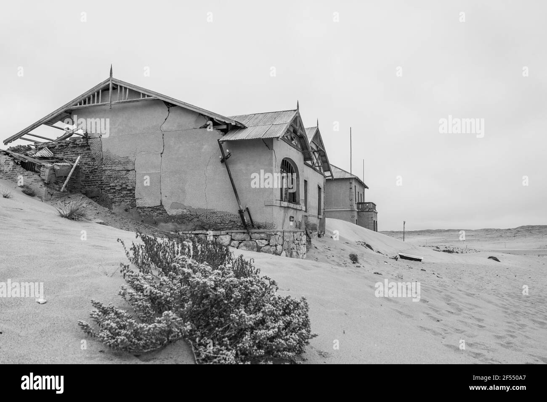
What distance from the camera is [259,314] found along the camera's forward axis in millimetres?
3135

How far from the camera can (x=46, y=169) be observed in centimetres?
1333

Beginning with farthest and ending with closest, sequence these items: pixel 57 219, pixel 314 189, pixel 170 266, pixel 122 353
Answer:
1. pixel 314 189
2. pixel 57 219
3. pixel 170 266
4. pixel 122 353

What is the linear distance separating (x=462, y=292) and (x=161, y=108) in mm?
10883

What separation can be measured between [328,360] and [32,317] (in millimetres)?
2591

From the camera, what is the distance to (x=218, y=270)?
11.3 feet

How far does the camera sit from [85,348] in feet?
9.20

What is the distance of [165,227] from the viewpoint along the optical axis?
40.5 feet

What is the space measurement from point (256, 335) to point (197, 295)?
0.59 m

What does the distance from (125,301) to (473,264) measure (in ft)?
64.9

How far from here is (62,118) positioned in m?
14.7

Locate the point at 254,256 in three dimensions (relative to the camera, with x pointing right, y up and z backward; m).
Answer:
(-0.38, -1.14, -7.45)

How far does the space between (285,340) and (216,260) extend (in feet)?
7.03

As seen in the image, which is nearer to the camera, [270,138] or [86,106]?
[270,138]

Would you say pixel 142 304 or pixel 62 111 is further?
pixel 62 111

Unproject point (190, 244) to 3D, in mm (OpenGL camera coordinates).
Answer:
(-1818, -962, -8070)

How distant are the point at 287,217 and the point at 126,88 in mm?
7573

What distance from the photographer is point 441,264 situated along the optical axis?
674 inches

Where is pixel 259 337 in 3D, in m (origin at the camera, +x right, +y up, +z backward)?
(-0.11, -1.10, -2.95)

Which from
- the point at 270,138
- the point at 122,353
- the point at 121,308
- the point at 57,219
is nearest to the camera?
the point at 122,353

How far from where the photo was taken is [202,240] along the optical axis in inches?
234

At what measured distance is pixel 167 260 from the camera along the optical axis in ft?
14.4
